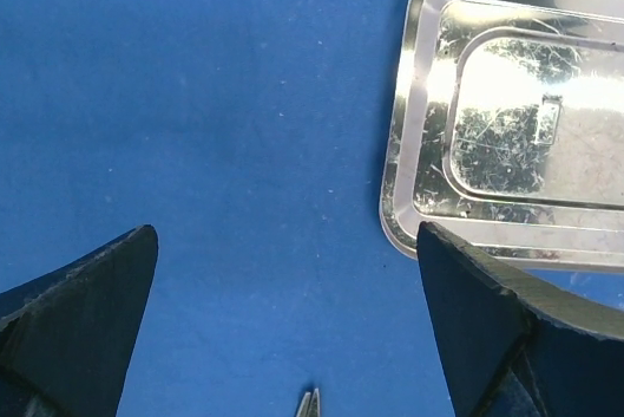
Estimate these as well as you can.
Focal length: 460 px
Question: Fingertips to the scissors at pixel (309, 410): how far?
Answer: My estimate: 17.0 cm.

